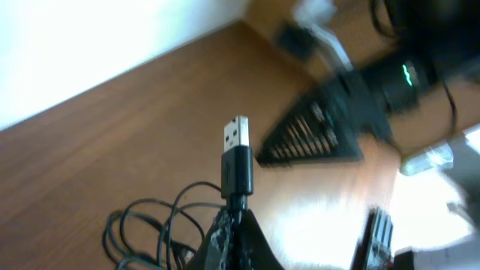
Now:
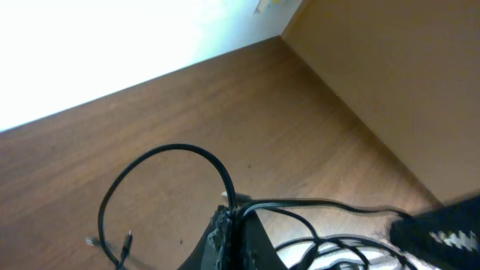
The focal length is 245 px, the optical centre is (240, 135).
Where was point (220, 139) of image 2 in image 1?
[202, 112]
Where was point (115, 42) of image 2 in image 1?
[98, 35]
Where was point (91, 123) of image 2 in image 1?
[86, 111]
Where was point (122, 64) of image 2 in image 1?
[105, 56]
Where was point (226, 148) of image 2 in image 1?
[209, 119]
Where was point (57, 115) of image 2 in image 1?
[53, 108]
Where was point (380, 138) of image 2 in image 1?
hidden
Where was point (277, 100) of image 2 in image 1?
[246, 75]
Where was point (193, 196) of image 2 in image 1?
[188, 160]
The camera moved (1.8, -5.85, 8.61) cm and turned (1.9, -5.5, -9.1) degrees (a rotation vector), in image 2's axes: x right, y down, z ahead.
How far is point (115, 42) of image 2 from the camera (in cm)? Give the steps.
Same point in image 1: (98, 35)
Lens distortion: small
With the camera's turn undone = (98, 35) rotated by (-1.9, 5.5, 9.1) degrees = (145, 31)
Shift in x = 145 - 115 = 30 px
Pixels from centre = 145 - 240 = -95 px
Depth = (focal length * move right - pixels from centre * move ahead) / shift = (245 * 1.8 - (-95) * 8.61) / 30 = (441 - (-817.95)) / 30 = 1258.95 / 30 = 42.0 cm
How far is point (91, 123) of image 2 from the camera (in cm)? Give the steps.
Same point in image 1: (86, 111)
Lens distortion: small
With the camera's turn undone = (86, 111) rotated by (-1.9, 5.5, 9.1) degrees = (122, 99)
Shift in x = 122 - 91 = 31 px
Pixels from centre = 122 - 240 = -118 px
Depth = (focal length * move right - pixels from centre * move ahead) / shift = (245 * 1.8 - (-118) * 8.61) / 31 = (441 - (-1015.98)) / 31 = 1456.98 / 31 = 47.0 cm
